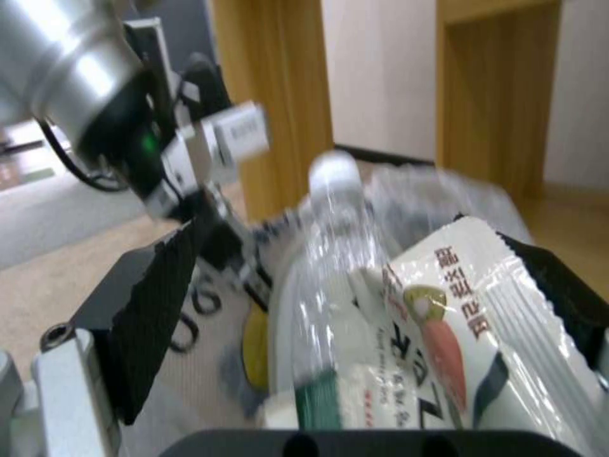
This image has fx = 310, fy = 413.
From this vantage point, how far off is the point at x=412, y=60? Round it. Answer in a sentence. Seen from the camera, the point at x=412, y=60 lies at a depth of 109 cm.
Check the photo: how much farther is the point at x=415, y=125 than the point at x=222, y=143? Round it. Answer in a sentence. The camera's distance to the point at x=415, y=125 is greater than its distance to the point at x=222, y=143 by 95 cm.
What depth would a depth sensor at the camera report for the point at x=13, y=342? Round it. Answer in a sentence. Seen from the camera, the point at x=13, y=342 lies at a depth of 77 cm.
What distance separates the point at x=92, y=66 from the camera? Round it. Answer in a sentence. The range from the camera to the point at x=92, y=66 is 17 cm.
Which of the point at x=533, y=157 and the point at x=339, y=46 is at the greater distance from the camera? Answer in a sentence. When the point at x=533, y=157 and the point at x=339, y=46 are compared by camera distance, the farther is the point at x=339, y=46.
